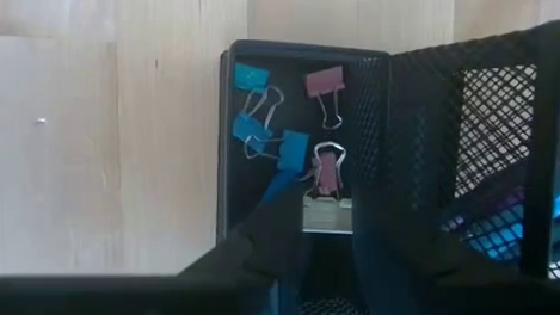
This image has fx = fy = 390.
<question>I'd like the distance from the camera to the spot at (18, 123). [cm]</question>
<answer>13.0 cm</answer>
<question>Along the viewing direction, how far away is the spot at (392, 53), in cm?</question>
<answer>15.9 cm</answer>
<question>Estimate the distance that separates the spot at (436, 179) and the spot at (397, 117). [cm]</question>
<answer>3.0 cm</answer>
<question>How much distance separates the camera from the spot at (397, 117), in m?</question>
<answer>0.129 m</answer>
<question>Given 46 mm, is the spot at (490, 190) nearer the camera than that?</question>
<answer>no</answer>
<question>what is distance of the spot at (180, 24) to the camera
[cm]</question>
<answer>13.8 cm</answer>
